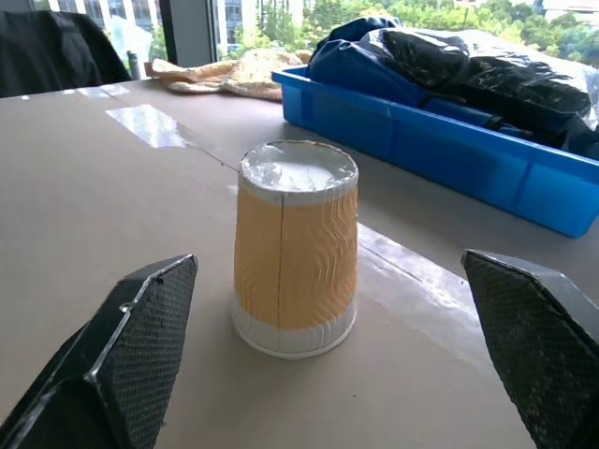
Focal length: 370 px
Question: Is the spot at pixel column 46, row 328 more remote from the camera than the spot at pixel column 33, row 228? (Y/N)
Answer: N

Question: Between the spot at pixel column 523, row 324 and the spot at pixel column 434, row 62, which is nearer the lens?
Answer: spot at pixel column 523, row 324

Question: From where this photo was taken, how far away is the spot at pixel column 542, row 179, in millimeters? Number only.
Answer: 264

